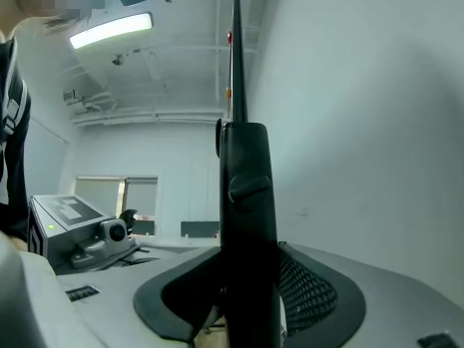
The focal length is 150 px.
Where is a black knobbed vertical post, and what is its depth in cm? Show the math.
Location: (246, 201)
Edges: (220, 199), (273, 197)
Size in the image = sqrt((273 - 220)^2 + (199 - 197)^2) = 53 px
True size ≈ 3.5 cm
Distance = focal length * true size / size in the image = 150 * 3.5 / 53 = 9.9 cm
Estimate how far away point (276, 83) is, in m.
1.103
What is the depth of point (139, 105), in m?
2.447
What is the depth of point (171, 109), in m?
2.157
